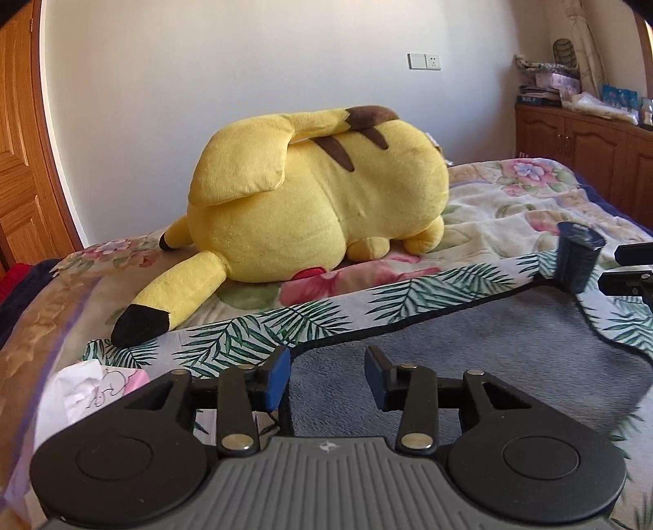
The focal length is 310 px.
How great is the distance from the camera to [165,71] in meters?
0.973

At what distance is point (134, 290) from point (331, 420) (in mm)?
409

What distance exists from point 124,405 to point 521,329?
11.25 inches

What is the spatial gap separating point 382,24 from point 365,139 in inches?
47.71

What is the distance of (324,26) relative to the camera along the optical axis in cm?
100.4

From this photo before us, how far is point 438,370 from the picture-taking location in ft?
0.702

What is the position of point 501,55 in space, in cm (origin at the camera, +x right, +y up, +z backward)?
(94.9, 125.9, -111.6)

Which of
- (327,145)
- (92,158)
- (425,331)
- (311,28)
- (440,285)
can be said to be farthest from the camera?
(92,158)

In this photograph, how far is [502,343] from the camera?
0.739 ft

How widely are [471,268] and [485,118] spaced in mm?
1477

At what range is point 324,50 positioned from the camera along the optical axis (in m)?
1.072

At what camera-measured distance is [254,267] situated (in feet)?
1.208

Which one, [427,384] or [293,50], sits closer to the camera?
[427,384]

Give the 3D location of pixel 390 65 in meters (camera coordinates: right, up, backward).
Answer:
(0.287, 1.025, -1.141)

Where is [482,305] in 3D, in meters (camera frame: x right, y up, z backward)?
(0.151, -0.022, -0.274)

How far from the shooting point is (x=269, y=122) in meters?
0.352

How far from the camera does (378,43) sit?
1.074 metres

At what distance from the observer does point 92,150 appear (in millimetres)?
1065

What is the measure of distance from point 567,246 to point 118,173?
167.7 cm

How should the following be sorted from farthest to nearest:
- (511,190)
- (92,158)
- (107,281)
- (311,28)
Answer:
(92,158) > (311,28) > (511,190) > (107,281)

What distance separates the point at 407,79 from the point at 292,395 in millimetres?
1493

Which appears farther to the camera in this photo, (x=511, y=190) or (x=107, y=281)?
(x=511, y=190)

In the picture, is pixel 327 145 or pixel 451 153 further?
pixel 451 153
